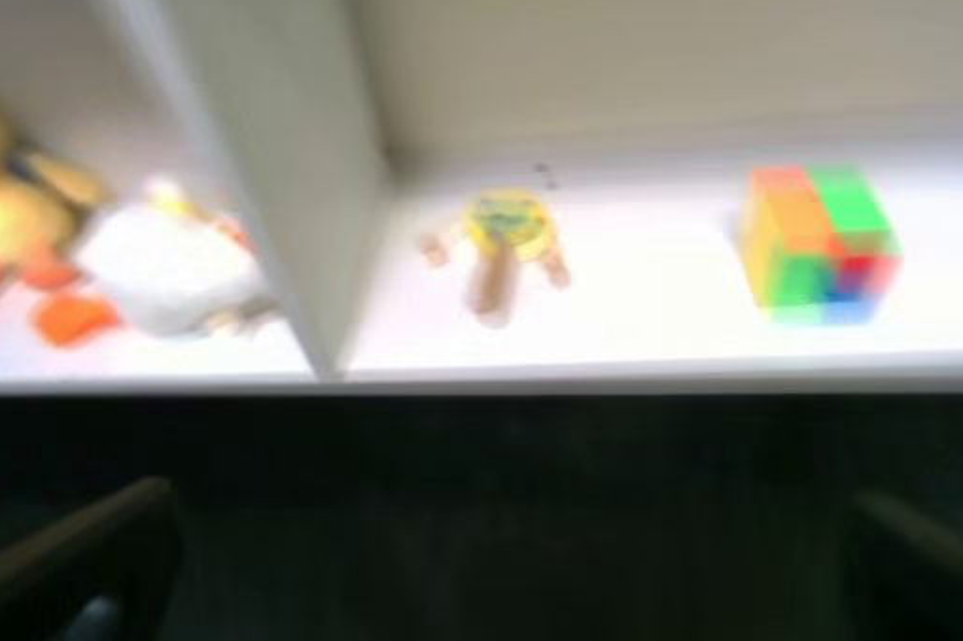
The orange-and-green block, left of the hand or right of it? Answer in a sentence. Answer: Aligning the TCP with the orange-and-green block requires a shift to the right.
Given the gripper's current pointing direction, how far ahead of the fingertips is the orange-and-green block? Measure in centimeters. Answer in a sentence. Answer: Ignoring sideways offset, the orange-and-green block is ahead of the fingertips along the tool axis by 19.8 cm.
